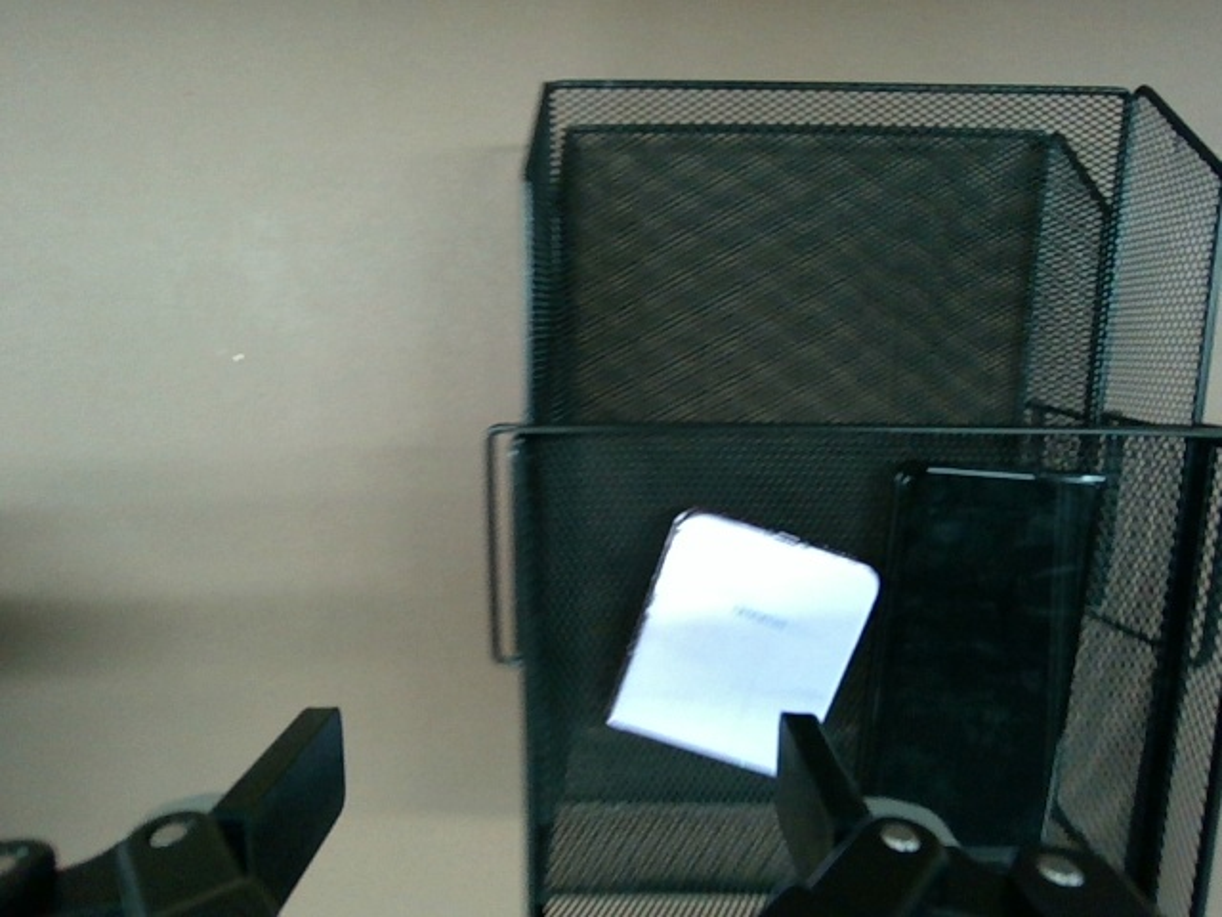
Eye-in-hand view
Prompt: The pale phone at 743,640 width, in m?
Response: It's about 0.076 meters across.

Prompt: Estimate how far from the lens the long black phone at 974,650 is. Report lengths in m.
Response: About 0.265 meters from the camera.

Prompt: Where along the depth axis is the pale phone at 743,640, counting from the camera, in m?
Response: 0.266 meters or so.

